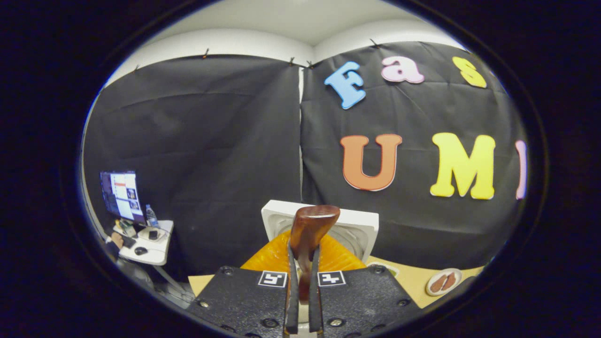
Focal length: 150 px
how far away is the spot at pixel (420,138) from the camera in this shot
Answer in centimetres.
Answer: 50.0 cm
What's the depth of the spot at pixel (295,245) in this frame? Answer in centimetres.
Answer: 10.1 cm
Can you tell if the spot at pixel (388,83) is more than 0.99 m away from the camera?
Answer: no
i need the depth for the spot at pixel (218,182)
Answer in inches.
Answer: 35.1 in
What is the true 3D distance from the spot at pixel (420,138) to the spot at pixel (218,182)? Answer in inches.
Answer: 46.3 in
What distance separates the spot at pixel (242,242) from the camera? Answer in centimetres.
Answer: 89.9 cm
